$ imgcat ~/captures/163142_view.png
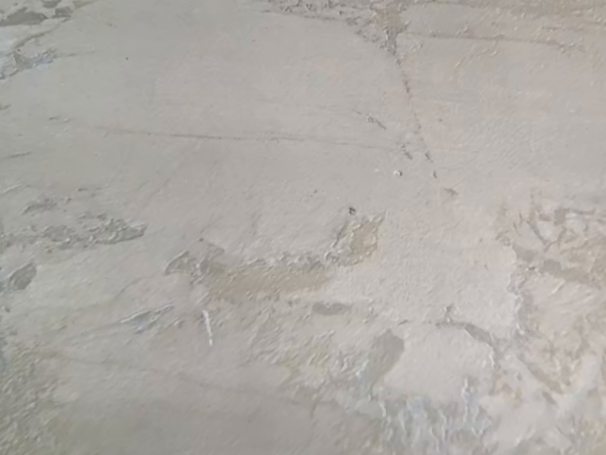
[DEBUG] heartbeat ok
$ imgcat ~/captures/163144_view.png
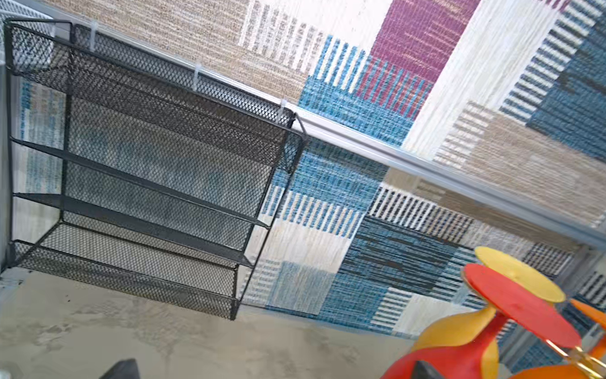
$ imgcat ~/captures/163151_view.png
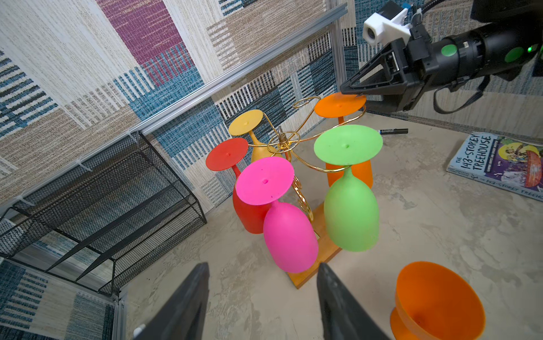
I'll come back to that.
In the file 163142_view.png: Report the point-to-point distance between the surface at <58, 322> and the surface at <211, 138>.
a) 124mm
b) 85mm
b

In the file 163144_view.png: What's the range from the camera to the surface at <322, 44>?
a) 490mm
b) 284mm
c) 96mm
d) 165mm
a

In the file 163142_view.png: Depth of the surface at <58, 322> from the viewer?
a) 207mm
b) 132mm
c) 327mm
a

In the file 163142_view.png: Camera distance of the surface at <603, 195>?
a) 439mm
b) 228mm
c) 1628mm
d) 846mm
b

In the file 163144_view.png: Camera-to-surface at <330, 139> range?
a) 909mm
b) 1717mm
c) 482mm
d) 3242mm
c

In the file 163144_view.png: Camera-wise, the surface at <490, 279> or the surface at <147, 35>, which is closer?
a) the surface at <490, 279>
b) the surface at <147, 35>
a

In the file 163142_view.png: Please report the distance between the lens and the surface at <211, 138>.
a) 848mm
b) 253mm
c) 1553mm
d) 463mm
b

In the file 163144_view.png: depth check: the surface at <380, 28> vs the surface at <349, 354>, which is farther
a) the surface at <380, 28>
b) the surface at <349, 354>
b

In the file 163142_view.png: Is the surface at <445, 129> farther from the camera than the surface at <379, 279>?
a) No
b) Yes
b

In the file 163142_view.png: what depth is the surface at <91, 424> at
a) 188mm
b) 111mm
a

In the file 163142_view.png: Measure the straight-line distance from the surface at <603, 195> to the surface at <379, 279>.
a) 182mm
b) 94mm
b

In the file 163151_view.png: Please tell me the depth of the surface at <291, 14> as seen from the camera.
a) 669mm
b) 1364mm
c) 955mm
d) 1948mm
a

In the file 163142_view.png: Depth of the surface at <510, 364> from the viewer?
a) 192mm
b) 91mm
a

